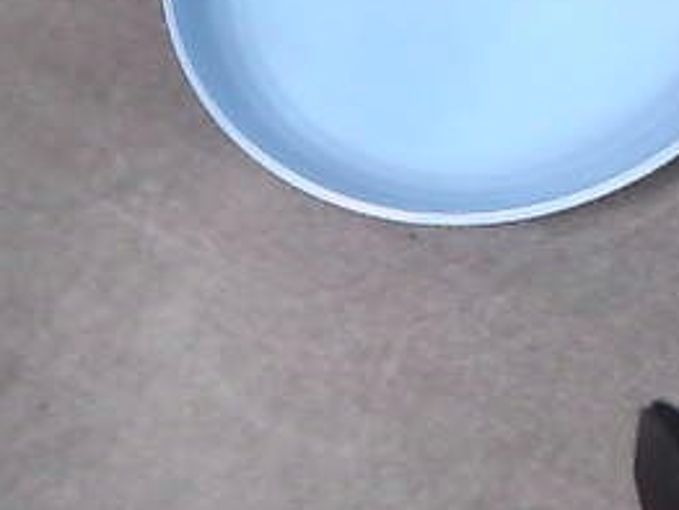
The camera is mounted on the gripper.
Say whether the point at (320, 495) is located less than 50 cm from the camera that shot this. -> yes
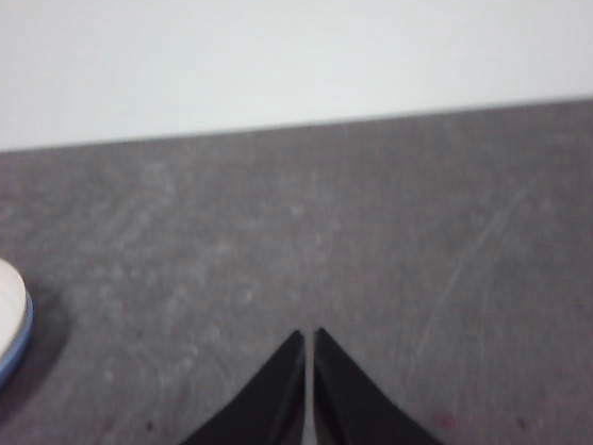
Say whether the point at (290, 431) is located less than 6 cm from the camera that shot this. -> no
